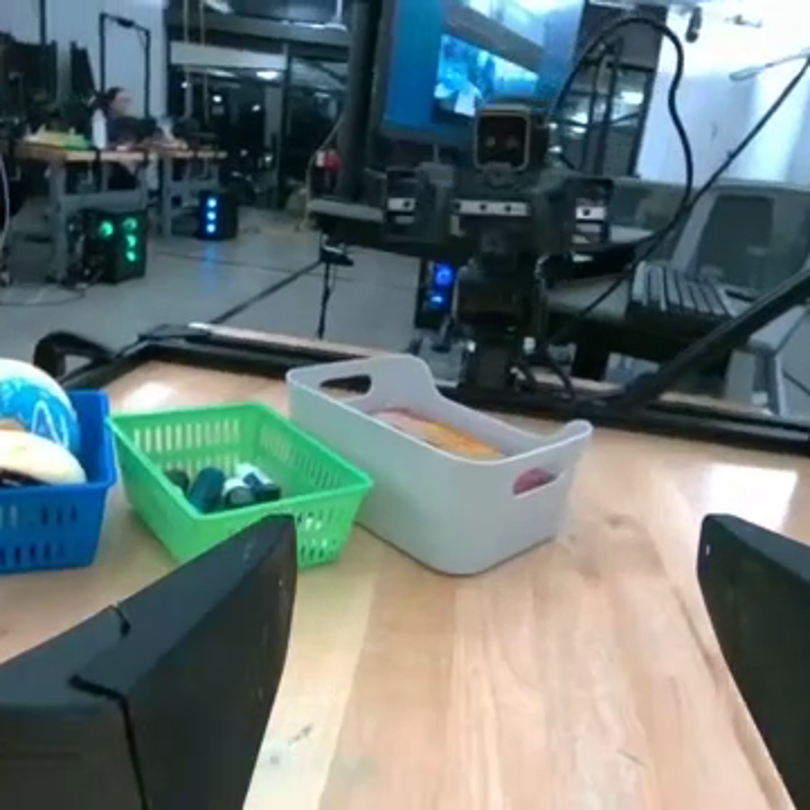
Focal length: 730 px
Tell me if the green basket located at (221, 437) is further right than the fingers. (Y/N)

N

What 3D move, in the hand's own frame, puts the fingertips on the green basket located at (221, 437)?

left: 6.3 inches, then down: 5.5 inches, then forward: 15.2 inches

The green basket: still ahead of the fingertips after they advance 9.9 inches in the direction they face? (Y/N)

Y

